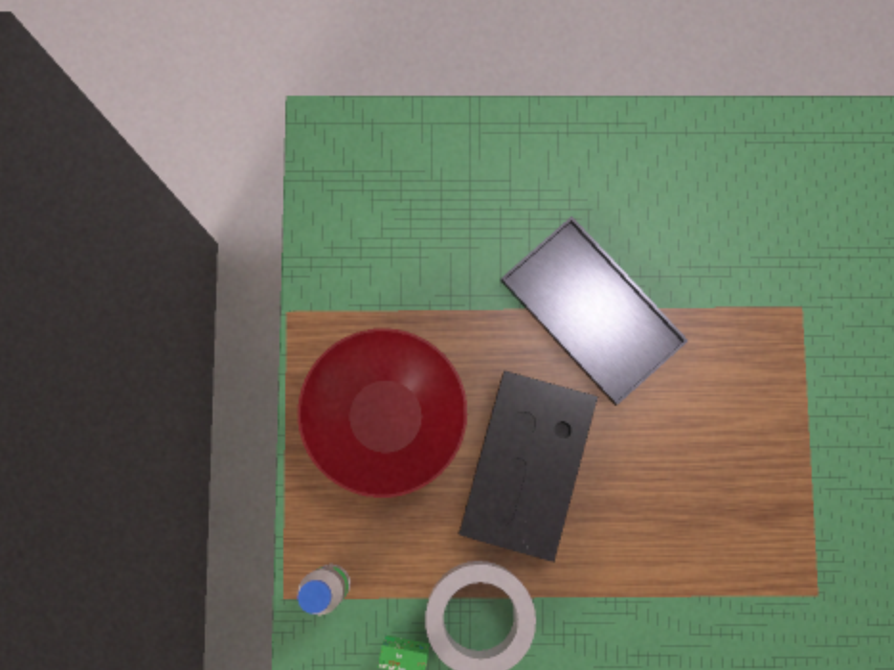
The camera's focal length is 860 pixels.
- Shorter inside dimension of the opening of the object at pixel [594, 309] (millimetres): 99 millimetres
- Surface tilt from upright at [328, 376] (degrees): 41°
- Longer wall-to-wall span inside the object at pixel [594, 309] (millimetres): 181 millimetres
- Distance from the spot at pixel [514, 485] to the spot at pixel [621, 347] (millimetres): 195 millimetres
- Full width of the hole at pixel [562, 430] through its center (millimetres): 18 millimetres
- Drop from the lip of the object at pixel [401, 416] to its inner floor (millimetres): 50 millimetres
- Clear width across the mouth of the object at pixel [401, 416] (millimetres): 170 millimetres
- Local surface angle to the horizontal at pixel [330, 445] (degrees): 46°
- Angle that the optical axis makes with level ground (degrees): 79°
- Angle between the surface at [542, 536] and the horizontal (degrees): 0°
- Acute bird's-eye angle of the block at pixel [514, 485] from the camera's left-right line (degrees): 74°
